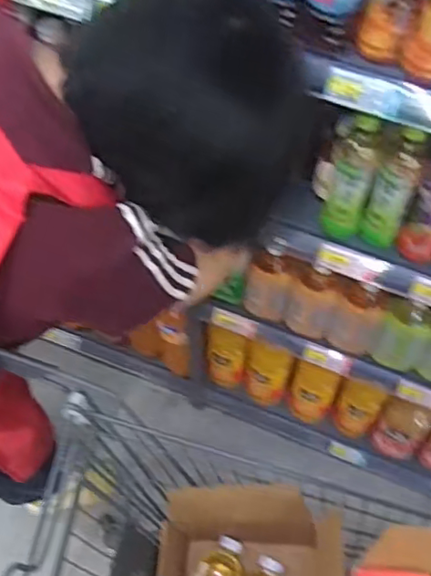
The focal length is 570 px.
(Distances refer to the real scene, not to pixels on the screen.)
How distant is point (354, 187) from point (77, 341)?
3.259ft

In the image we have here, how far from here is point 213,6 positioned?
0.552 metres

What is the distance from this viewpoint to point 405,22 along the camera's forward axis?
0.738 m

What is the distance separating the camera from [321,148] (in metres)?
1.055

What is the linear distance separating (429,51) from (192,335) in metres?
0.926

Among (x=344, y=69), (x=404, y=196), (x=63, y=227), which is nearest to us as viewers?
(x=63, y=227)

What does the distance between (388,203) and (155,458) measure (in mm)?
527

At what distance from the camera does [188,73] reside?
561 millimetres

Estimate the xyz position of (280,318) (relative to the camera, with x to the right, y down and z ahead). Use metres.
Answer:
(0.137, 0.070, 1.206)

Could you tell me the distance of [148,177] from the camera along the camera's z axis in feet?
2.069

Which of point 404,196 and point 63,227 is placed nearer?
point 63,227

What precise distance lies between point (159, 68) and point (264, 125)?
0.377 feet

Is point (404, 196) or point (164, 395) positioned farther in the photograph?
point (164, 395)

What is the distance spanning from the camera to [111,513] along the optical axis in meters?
0.718

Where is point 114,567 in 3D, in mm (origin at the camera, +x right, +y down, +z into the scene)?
(-134, 370, 715)

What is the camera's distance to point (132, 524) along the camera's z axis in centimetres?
75.3

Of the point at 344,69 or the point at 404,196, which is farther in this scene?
the point at 404,196

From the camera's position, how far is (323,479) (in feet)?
4.942

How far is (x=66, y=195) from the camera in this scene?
0.597 m

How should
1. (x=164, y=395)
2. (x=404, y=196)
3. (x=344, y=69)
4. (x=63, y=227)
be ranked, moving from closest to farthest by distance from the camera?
1. (x=63, y=227)
2. (x=344, y=69)
3. (x=404, y=196)
4. (x=164, y=395)

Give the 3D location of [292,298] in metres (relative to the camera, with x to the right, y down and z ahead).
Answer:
(0.158, 0.027, 1.165)

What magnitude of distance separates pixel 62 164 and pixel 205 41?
0.581ft

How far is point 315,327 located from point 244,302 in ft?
0.523
